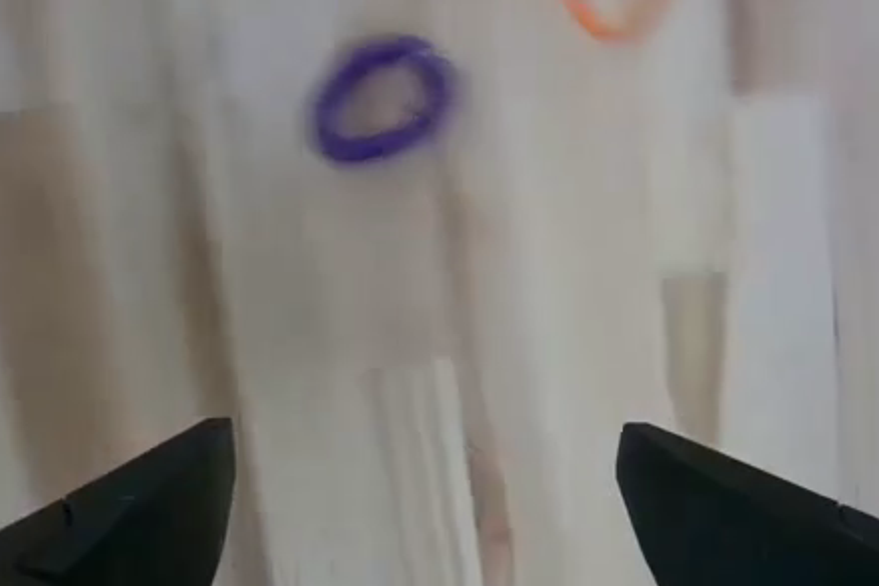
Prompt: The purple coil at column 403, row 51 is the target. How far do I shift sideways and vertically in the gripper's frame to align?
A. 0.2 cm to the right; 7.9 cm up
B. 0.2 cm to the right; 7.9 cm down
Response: A

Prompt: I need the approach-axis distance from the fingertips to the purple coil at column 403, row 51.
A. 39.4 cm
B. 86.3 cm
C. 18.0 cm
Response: C

